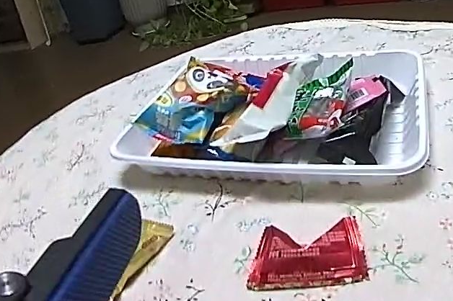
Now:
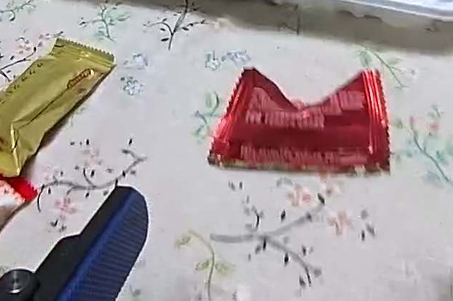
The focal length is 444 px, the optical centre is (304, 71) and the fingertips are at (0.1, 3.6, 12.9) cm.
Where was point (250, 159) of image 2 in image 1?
[274, 282]
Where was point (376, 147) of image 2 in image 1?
[357, 264]
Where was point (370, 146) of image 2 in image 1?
[353, 264]
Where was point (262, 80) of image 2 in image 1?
[278, 232]
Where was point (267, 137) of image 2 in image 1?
[285, 266]
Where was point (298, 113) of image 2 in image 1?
[301, 248]
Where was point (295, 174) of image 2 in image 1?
[306, 289]
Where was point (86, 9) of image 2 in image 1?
[146, 196]
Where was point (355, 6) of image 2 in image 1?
[340, 177]
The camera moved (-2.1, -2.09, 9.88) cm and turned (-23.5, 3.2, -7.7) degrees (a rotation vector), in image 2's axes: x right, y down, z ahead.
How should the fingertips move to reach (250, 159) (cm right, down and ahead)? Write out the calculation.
Same point in image 1: (274, 282)
Lens distortion: too large to triangulate
Depth by eye ≈ 17.9 cm
Right of the camera = (x − centre x) × depth ÷ focal length = (250 − 304) × 17.9 ÷ 444 = -2.2 cm
Down from the camera = (y − centre y) × depth ÷ focal length = (159 − 71) × 17.9 ÷ 444 = 3.5 cm
Offset = (right, down, depth) − fingertips = (-2.2, 3.5, 17.9) − (0.1, 3.6, 12.9) = (-2.3, -0.1, 5.0) cm
Would the fingertips close on that exact spot? no
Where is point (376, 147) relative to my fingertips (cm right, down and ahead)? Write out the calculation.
Same point in image 1: (357, 264)
Lens distortion: too large to triangulate
Depth by eye ≈ 17.6 cm
Right of the camera = (x − centre x) × depth ÷ focal length = (376 − 304) × 17.6 ÷ 444 = 2.9 cm
Down from the camera = (y − centre y) × depth ÷ focal length = (147 − 71) × 17.6 ÷ 444 = 3.0 cm
Offset = (right, down, depth) − fingertips = (2.9, 3.0, 17.6) − (0.1, 3.6, 12.9) = (2.8, -0.6, 4.7) cm
Would the fingertips close on that exact spot? no
